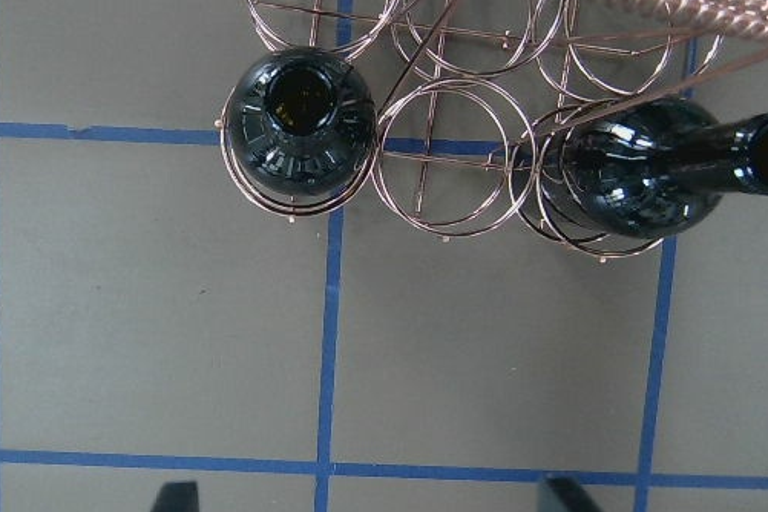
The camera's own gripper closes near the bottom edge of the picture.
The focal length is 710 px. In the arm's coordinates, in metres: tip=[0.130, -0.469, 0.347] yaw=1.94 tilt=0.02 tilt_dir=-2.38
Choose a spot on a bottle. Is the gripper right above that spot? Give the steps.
Bottle: pixel (301, 126)
Spot straight below the gripper: (335, 291)
Gap right in the picture ≈ -0.016 m
Gap up in the picture ≈ 0.094 m
Picture right, in the arm's axes = (cos(yaw), sin(yaw)) = (cos(1.94), sin(1.94)) = (-0.361, 0.933)
Picture up, in the arm's axes = (-sin(yaw), cos(yaw)) = (-0.933, -0.361)
Move = gap right × picture right + gap up × picture up = -0.016 × (-0.361, 0.933) + 0.094 × (-0.933, -0.361) = (-0.082, -0.049) m
Target = tip + move = (0.130, -0.469) + (-0.082, -0.049) = (0.048, -0.518) m
Length of the move = √((-0.082)² + (-0.049)²) = 0.096 m
Lined up (within 0.02 m)? 0.096 ≥ 0.02, so no
